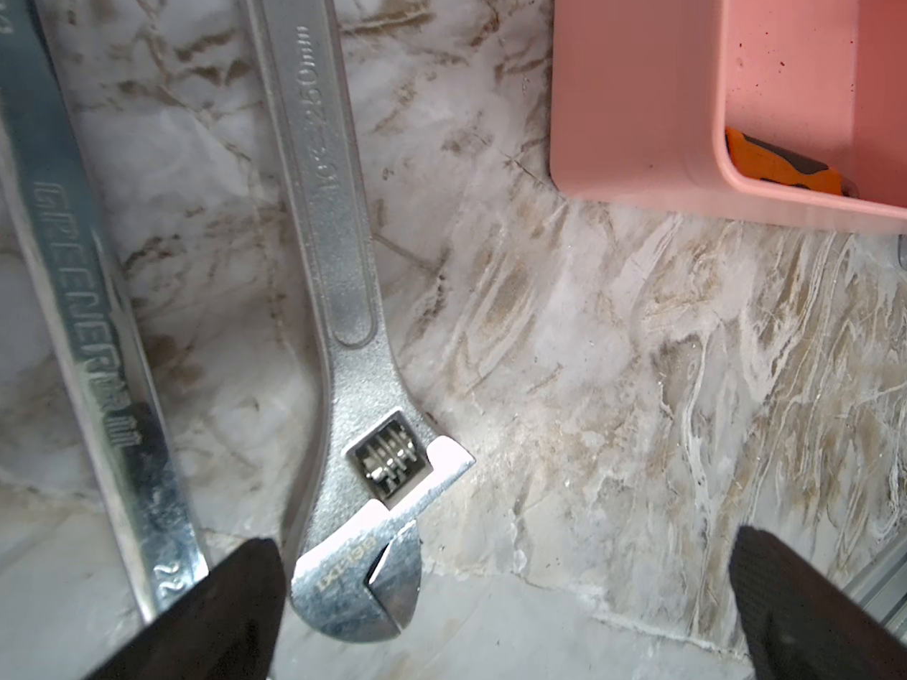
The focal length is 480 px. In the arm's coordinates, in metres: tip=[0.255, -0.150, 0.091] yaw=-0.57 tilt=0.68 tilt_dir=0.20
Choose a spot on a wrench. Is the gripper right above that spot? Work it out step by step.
Wrench: pixel (384, 463)
Spot straight below the gripper: (404, 451)
Offset right in the image ≈ -0.006 m
Offset up in the image ≈ -0.003 m
Image right, in the arm's axes = (cos(yaw), sin(yaw)) = (cos(-0.57), sin(-0.57)) = (0.842, -0.540)
Image up, in the arm's axes = (-sin(yaw), cos(yaw)) = (0.540, 0.842)
Move = offset right × image right + offset up × image up = -0.006 × (0.842, -0.540) + (-0.003) × (0.540, 0.842) = (-0.007, 0.001) m
New position = tip + move = (0.255, -0.150) + (-0.007, 0.001) = (0.248, -0.149) m
Length of the move = √((-0.007)² + 0.001²) = 0.007 m
Lined up (within 0.02 m)? 0.007 < 0.02, so yes
